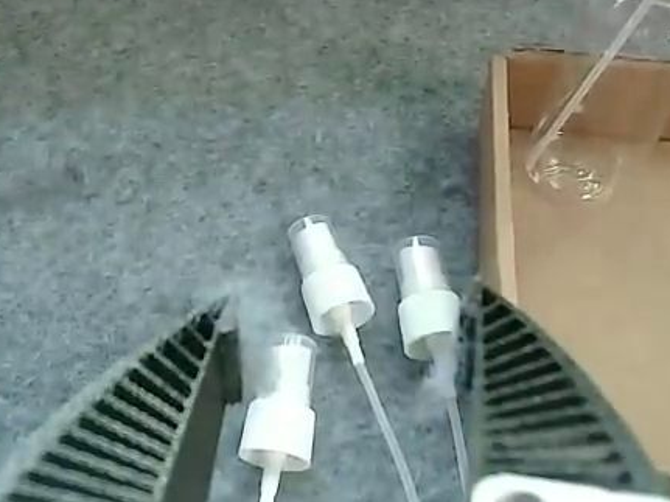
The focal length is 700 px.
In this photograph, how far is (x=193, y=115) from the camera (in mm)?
307

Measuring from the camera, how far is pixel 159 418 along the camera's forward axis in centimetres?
10.1

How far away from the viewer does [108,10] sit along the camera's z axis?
1.122 feet

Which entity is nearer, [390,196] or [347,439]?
[347,439]

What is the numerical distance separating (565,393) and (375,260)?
17.1 centimetres

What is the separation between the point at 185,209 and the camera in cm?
28.0

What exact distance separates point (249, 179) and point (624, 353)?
0.153 metres

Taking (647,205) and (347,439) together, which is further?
(647,205)

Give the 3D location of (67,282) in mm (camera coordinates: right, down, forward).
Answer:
(-102, 12, 262)

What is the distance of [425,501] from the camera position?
8.93 inches

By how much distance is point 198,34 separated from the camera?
1.097 ft

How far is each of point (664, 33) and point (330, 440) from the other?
0.540 ft

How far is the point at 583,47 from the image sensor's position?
23.6 cm

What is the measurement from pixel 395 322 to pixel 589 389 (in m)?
0.157

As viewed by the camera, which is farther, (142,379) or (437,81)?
(437,81)

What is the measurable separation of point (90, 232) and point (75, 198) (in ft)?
0.064

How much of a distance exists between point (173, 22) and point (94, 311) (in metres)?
0.160

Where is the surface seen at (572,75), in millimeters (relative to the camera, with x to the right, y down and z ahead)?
(81, -60, 245)

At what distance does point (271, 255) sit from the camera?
0.887ft

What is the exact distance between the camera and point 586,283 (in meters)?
0.267

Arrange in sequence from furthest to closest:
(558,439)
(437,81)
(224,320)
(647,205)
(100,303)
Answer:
(437,81), (647,205), (100,303), (224,320), (558,439)

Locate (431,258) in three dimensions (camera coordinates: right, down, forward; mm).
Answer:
(34, 3, 254)

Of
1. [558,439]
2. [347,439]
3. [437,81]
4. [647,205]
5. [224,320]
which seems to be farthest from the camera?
[437,81]
